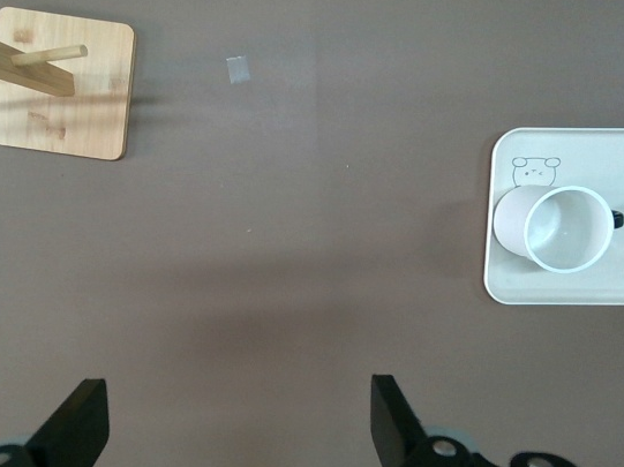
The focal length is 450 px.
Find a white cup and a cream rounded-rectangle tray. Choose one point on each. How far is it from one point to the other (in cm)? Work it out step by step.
White cup: at (559, 227), depth ≈ 55.5 cm
Cream rounded-rectangle tray: at (595, 158), depth ≈ 54.4 cm
Gap across the image ≈ 9.3 cm
Depth gap = 55.5 - 54.4 = 1.1 cm
Total distance = √(gap across the image² + depth gap²) = √(9.3² + 1.1²) = 9.4 cm
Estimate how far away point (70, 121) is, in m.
0.535
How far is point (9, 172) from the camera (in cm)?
54.9
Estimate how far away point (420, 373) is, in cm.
57.9
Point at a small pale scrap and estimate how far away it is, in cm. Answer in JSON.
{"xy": [237, 63], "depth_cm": 53.2}
